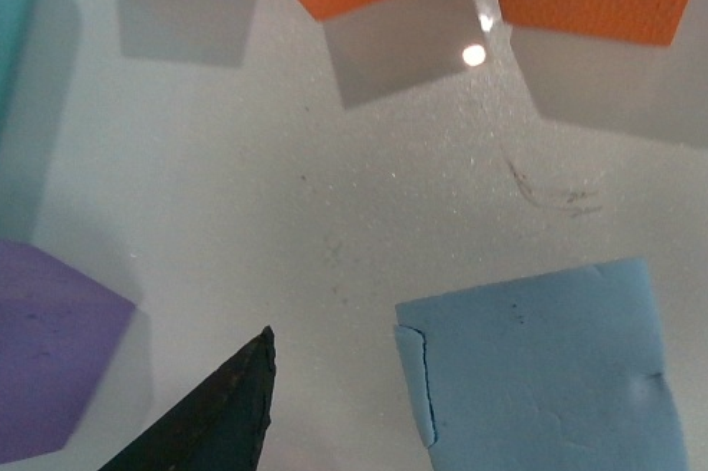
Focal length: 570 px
For the gripper to back away from the light-blue block at (x=545, y=409), is the correct image-space direction up or down?
Up
Determine whether the light-blue block at (x=545, y=409) must move left or right to become horizontally centred in the image.
Left
